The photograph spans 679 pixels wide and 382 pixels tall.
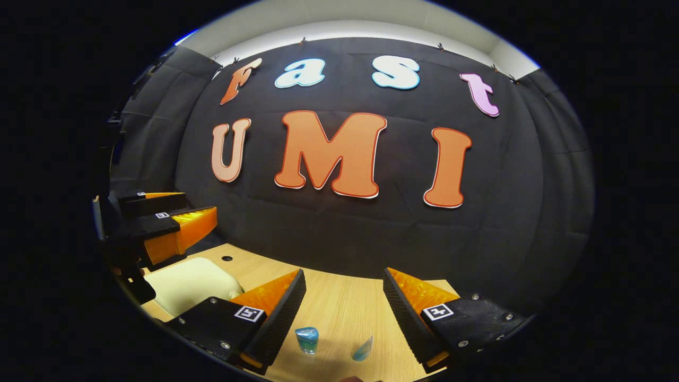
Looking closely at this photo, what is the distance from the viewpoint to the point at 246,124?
602 millimetres

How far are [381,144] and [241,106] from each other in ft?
2.291

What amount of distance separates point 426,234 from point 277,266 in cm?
63.0

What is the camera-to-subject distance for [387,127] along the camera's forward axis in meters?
0.520

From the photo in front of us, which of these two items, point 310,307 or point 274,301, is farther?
point 310,307

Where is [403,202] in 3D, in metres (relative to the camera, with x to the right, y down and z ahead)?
(0.206, 0.025, 0.542)

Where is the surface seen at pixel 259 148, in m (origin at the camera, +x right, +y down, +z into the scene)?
(-0.328, -0.215, 0.608)

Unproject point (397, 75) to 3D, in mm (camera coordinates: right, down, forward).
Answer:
(222, -544, 490)

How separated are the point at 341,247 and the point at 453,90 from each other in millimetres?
860

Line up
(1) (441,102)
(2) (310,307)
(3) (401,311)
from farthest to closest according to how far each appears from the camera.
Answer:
(1) (441,102), (2) (310,307), (3) (401,311)

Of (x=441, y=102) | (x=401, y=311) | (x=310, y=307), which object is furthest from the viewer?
(x=441, y=102)

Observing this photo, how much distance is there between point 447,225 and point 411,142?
358 mm

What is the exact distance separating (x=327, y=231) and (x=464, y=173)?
560 millimetres

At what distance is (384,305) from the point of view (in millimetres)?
453

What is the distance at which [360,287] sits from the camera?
22.38 inches

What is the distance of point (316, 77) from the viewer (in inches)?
21.64

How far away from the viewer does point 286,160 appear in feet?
1.931

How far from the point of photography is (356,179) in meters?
0.553

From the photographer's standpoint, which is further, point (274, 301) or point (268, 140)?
point (268, 140)

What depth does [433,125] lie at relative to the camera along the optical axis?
49.2cm

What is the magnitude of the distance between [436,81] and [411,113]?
0.247 m

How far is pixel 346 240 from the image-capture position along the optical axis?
1.978ft

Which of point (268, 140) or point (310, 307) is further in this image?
point (268, 140)
